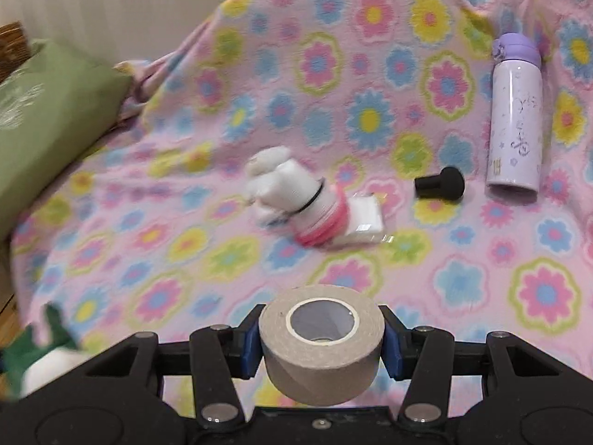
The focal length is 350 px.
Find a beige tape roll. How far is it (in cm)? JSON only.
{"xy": [331, 370], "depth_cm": 9.8}
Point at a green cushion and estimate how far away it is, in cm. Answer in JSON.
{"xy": [55, 106], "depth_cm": 42.6}
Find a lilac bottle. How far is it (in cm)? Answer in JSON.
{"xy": [514, 162], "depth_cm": 31.8}
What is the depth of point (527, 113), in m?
0.31
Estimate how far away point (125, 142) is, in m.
0.55
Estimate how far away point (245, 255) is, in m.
0.36
